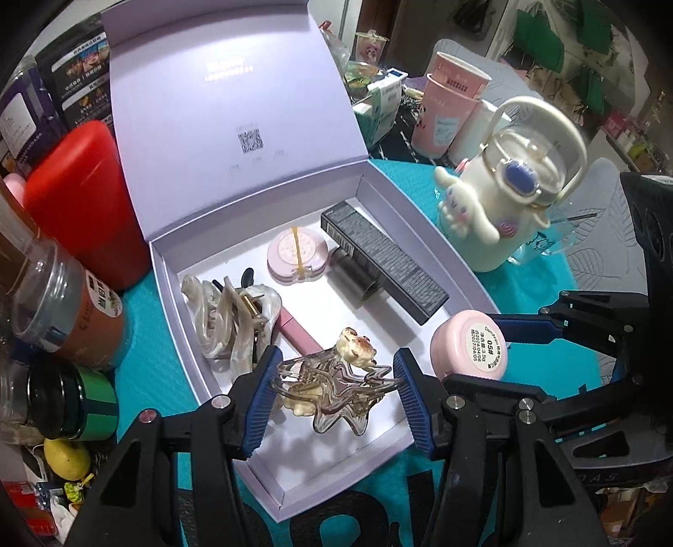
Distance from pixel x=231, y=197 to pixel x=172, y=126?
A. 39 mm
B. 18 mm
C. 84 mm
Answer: C
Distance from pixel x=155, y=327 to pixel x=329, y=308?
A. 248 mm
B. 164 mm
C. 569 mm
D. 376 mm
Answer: B
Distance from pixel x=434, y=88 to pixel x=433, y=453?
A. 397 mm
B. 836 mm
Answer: A
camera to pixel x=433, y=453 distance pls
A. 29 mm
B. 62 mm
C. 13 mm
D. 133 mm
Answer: B
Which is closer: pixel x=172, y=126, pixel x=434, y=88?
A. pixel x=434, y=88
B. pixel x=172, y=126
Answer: B
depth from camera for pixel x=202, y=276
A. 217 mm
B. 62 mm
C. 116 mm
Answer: A
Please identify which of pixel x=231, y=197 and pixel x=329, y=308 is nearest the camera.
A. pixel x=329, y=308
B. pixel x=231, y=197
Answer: B
